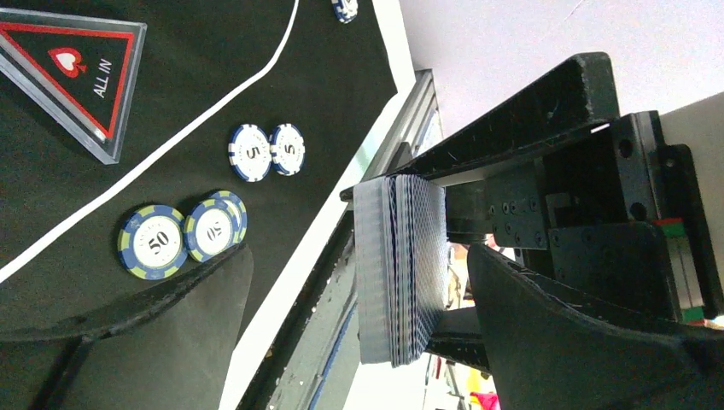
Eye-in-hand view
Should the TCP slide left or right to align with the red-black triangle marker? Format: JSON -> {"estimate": "left"}
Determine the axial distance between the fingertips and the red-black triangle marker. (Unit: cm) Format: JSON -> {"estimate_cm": 6.1}
